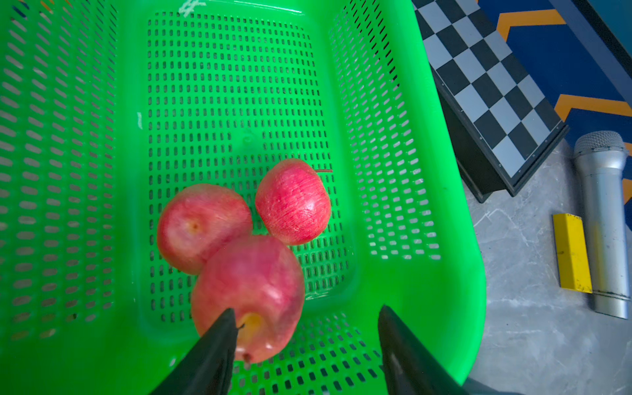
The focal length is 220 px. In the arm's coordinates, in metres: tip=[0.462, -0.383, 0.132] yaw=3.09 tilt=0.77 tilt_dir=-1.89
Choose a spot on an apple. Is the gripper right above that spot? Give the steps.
Apple: pixel (205, 217)
Going straight down, the gripper lands at: (297, 307)
Error right in the image ~ -0.055 m
Error up in the image ~ 0.047 m
Image right, in the arm's axes = (cos(yaw), sin(yaw)) = (cos(3.09), sin(3.09)) = (-0.999, 0.052)
Image up, in the arm's axes = (-sin(yaw), cos(yaw)) = (-0.052, -0.999)
Move = error right * image right + error up * image up = -0.055 * (-0.999, 0.052) + 0.047 * (-0.052, -0.999) = (0.053, -0.050) m
Target = tip + move = (0.462, -0.383) + (0.053, -0.050) = (0.515, -0.433) m
Distance to move = sqrt(0.053**2 + (-0.050)**2) = 0.073 m
Lined up (within 0.02 m)? 0.073 >= 0.02, so no
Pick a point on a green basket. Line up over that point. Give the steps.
Green basket: pixel (150, 100)
Going straight down, the gripper lands at: (297, 307)
Error right in the image ~ -0.122 m
Error up in the image ~ 0.153 m
Image right, in the arm's axes = (cos(yaw), sin(yaw)) = (cos(3.09), sin(3.09)) = (-0.999, 0.052)
Image up, in the arm's axes = (-sin(yaw), cos(yaw)) = (-0.052, -0.999)
Move = error right * image right + error up * image up = -0.122 * (-0.999, 0.052) + 0.153 * (-0.052, -0.999) = (0.114, -0.159) m
Target = tip + move = (0.462, -0.383) + (0.114, -0.159) = (0.576, -0.542) m
Distance to move = sqrt(0.114**2 + (-0.159)**2) = 0.196 m
Lined up already (within 0.02 m)? 0.196 >= 0.02, so no
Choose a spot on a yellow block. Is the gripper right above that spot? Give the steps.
Yellow block: pixel (567, 224)
Going straight down, the gripper lands at: (297, 307)
Error right in the image ~ 0.375 m
Error up in the image ~ 0.065 m
Image right, in the arm's axes = (cos(yaw), sin(yaw)) = (cos(3.09), sin(3.09)) = (-0.999, 0.052)
Image up, in the arm's axes = (-sin(yaw), cos(yaw)) = (-0.052, -0.999)
Move = error right * image right + error up * image up = 0.375 * (-0.999, 0.052) + 0.065 * (-0.052, -0.999) = (-0.378, -0.045) m
Target = tip + move = (0.462, -0.383) + (-0.378, -0.045) = (0.084, -0.428) m
Distance to move = sqrt((-0.378)**2 + (-0.045)**2) = 0.381 m
Lined up (within 0.02 m)? 0.381 >= 0.02, so no
